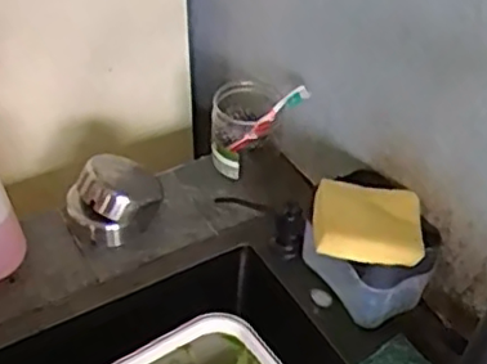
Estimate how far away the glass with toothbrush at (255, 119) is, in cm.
94.2
